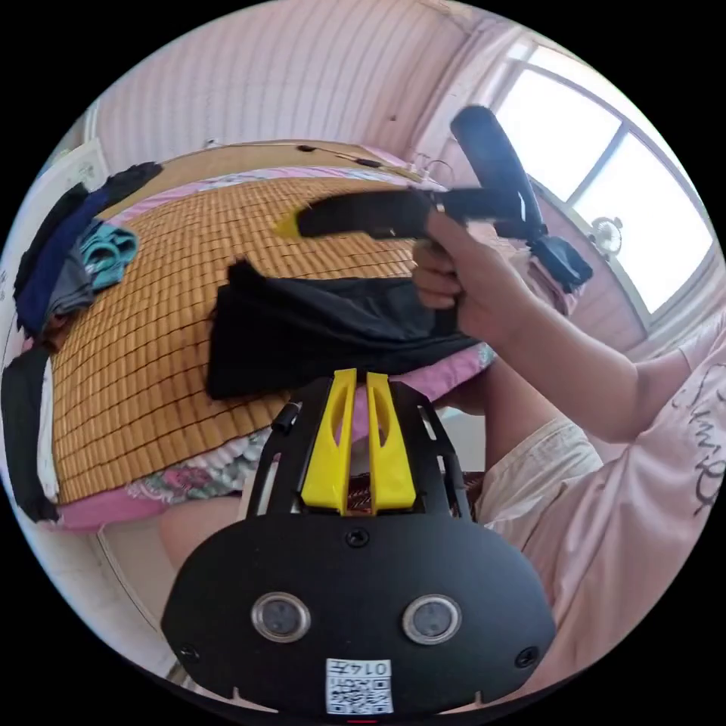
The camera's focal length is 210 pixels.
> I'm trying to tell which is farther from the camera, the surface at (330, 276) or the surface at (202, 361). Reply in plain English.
Ranking the surface at (330, 276) and the surface at (202, 361) by depth, the farther comes out as the surface at (330, 276).
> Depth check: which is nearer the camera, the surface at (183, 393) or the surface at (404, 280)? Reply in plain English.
From the camera's viewpoint, the closer of the surface at (183, 393) and the surface at (404, 280) is the surface at (183, 393).
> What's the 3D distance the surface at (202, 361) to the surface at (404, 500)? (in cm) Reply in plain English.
Measured in 3D, the distance from the surface at (202, 361) to the surface at (404, 500) is 27.2 centimetres.
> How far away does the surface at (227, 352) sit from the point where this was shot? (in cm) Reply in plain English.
Looking through the camera, the surface at (227, 352) is about 22.1 centimetres away.
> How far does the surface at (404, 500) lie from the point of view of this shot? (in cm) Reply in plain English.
In this image, the depth of the surface at (404, 500) is roughly 6.0 centimetres.
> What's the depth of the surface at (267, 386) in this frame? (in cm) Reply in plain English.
The estimated depth of the surface at (267, 386) from the camera is 22.5 centimetres.
